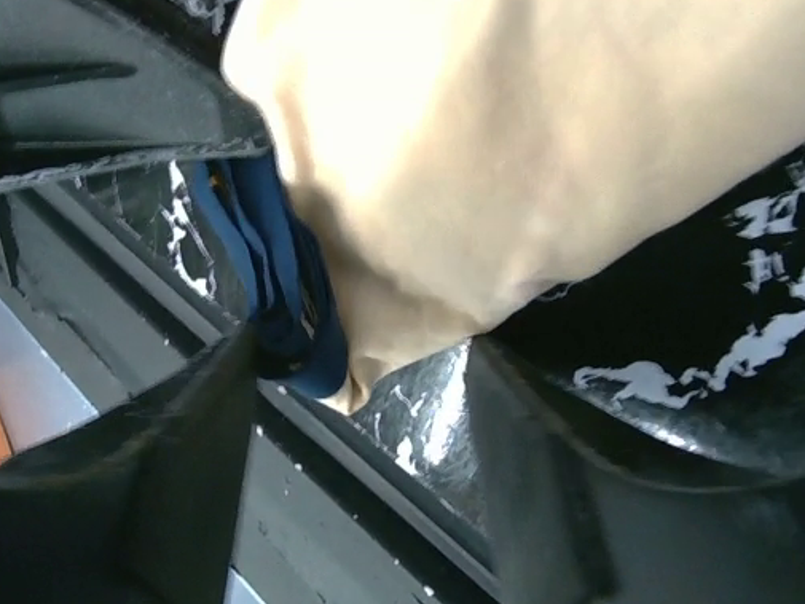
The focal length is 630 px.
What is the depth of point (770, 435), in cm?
11.1
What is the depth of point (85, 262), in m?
0.304
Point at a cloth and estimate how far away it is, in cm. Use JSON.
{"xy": [506, 82], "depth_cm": 10.6}
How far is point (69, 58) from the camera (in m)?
0.132
